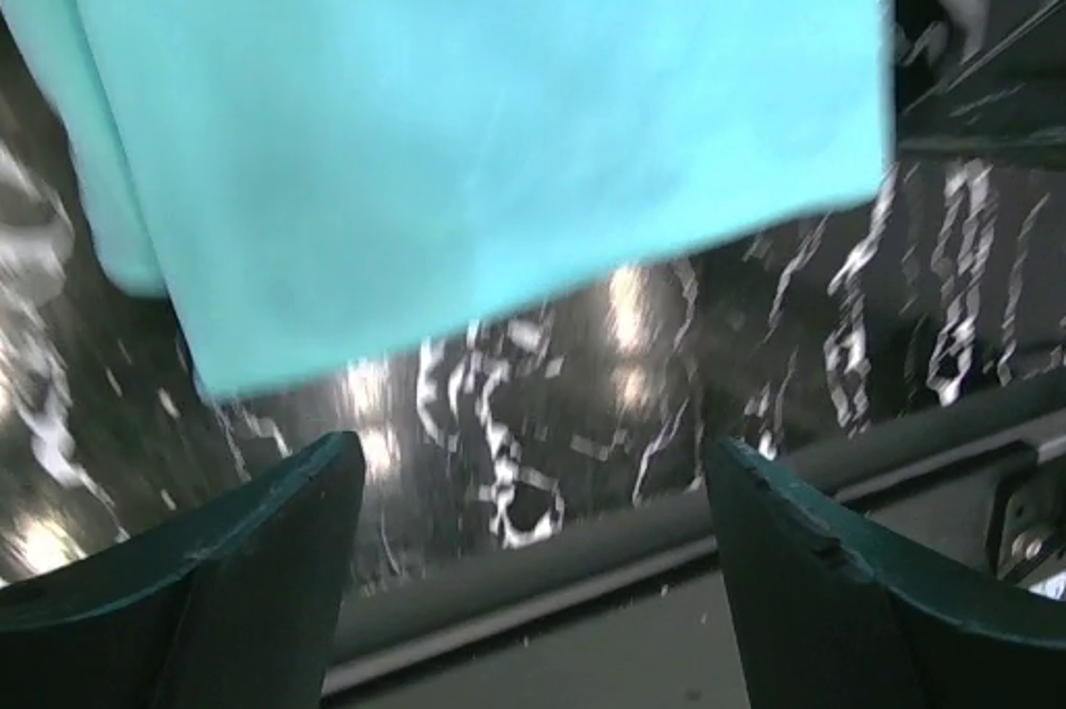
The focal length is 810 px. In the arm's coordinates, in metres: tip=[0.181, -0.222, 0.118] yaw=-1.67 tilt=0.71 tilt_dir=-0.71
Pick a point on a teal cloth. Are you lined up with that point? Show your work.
Teal cloth: pixel (378, 98)
Going straight down, the gripper lands at: (404, 347)
Gap right in the picture ≈ -0.004 m
Gap up in the picture ≈ 0.065 m
Picture right, in the arm's axes = (cos(yaw), sin(yaw)) = (cos(-1.67), sin(-1.67)) = (-0.099, -0.995)
Picture up, in the arm's axes = (-sin(yaw), cos(yaw)) = (0.995, -0.099)
Move = gap right × picture right + gap up × picture up = -0.004 × (-0.099, -0.995) + 0.065 × (0.995, -0.099) = (0.065, -0.002) m
New position = tip + move = (0.181, -0.222) + (0.065, -0.002) = (0.246, -0.224) m
Distance to move = √(0.065² + (-0.002)²) = 0.065 m
Lined up (within 0.02 m)? 0.065 ≥ 0.02, so no
